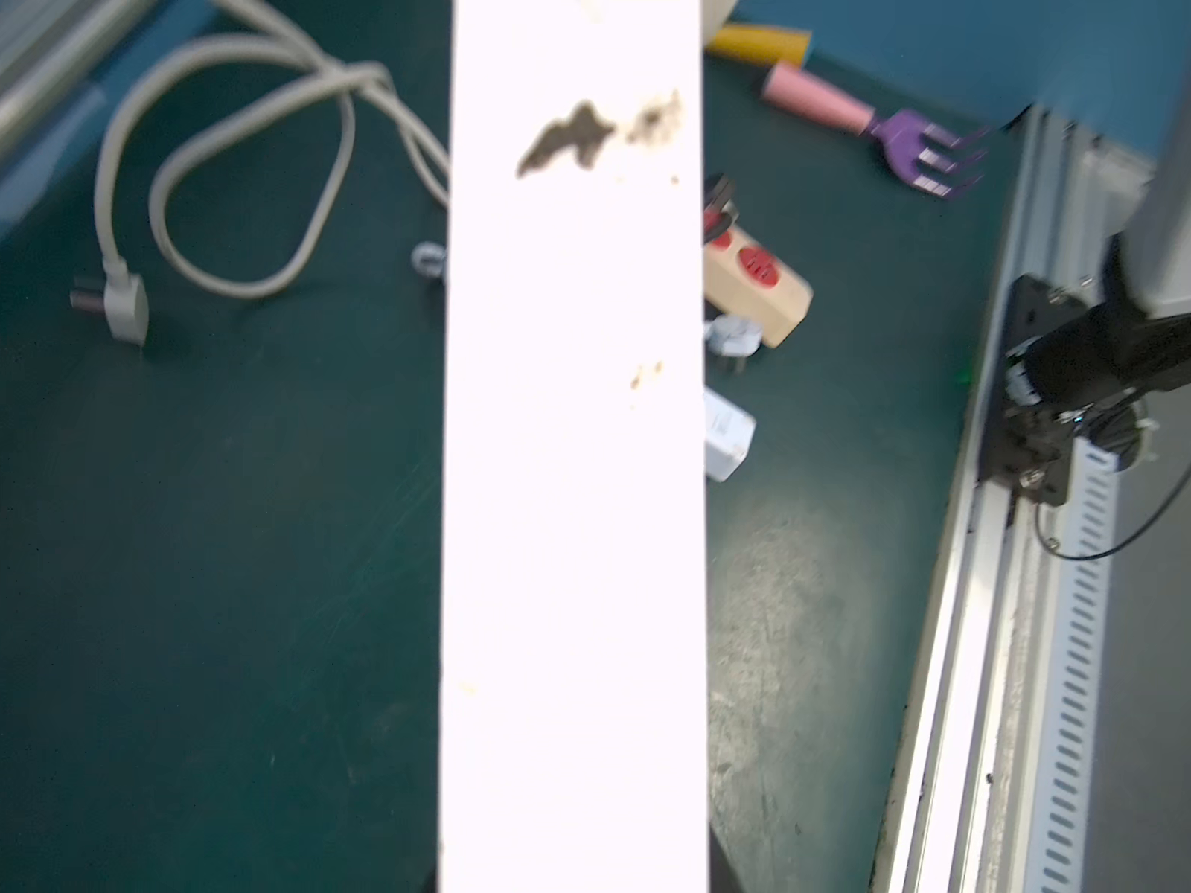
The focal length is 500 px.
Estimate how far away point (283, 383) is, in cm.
34.4
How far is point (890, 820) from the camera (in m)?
0.33
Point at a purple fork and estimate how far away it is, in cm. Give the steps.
Pixel: (796, 91)
Endpoints: (764, 98), (972, 165)
Size in the image = sqrt((972 - 764)^2 + (165 - 98)^2) = 219 px
Real size ≈ 21.5 cm
Distance = focal length * real size / size in the image = 500 * 21.5 / 219 = 49.1 cm
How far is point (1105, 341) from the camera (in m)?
0.36
